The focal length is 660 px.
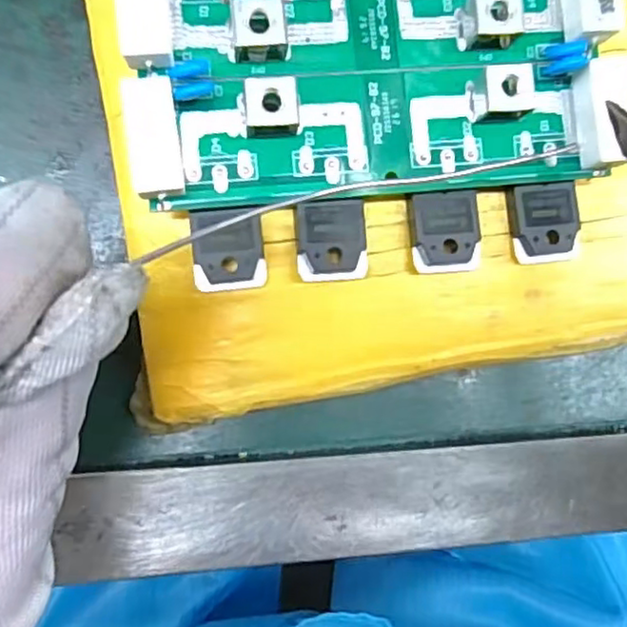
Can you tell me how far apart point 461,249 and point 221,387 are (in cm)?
6.2

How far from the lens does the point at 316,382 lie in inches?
5.92

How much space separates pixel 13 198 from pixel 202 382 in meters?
0.06

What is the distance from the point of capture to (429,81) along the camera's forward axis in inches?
5.64

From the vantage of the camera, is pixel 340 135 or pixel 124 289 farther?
pixel 340 135

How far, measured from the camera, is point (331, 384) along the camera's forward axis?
0.15 metres

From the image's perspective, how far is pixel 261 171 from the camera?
13.9 cm

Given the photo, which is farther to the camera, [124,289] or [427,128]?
[427,128]

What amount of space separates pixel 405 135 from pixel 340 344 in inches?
1.93

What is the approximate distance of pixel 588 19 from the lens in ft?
0.45

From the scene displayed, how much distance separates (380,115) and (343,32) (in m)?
0.02

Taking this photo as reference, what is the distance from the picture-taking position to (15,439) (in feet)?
0.31

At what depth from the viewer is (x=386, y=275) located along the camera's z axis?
151 millimetres

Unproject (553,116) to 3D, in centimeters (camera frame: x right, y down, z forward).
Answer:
(5.4, -4.5, 14.6)

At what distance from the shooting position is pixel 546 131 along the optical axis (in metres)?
0.15

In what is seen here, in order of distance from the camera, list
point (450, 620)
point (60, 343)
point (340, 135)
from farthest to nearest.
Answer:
point (450, 620) → point (340, 135) → point (60, 343)

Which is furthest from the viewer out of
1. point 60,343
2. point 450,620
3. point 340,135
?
point 450,620

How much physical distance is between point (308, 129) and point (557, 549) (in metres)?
0.29

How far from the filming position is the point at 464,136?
144mm

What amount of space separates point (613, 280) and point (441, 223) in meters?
0.05

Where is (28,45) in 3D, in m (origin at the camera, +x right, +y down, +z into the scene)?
(-0.068, -0.064, 0.155)

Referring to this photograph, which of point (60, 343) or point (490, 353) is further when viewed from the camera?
point (490, 353)

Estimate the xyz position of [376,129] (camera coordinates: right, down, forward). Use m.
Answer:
(0.014, -0.040, 0.141)
